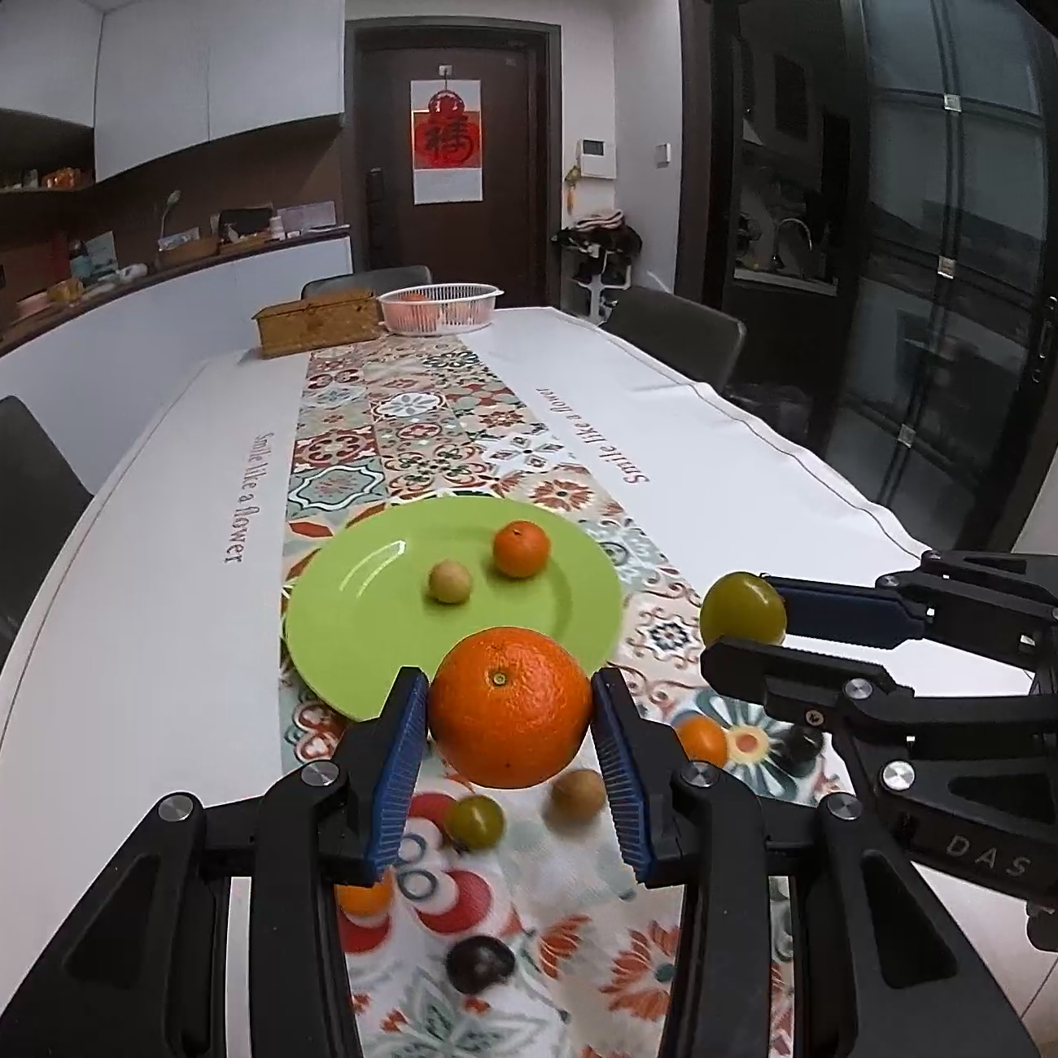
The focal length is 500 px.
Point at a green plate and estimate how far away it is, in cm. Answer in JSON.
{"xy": [362, 615], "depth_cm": 32.5}
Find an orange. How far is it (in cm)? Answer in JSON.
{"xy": [507, 696], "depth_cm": 10.8}
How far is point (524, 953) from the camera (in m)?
0.167
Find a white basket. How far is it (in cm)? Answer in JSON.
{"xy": [430, 310], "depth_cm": 89.8}
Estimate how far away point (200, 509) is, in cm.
45.2
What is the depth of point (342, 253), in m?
1.603
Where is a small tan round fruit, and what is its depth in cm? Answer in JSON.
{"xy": [448, 578], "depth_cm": 32.6}
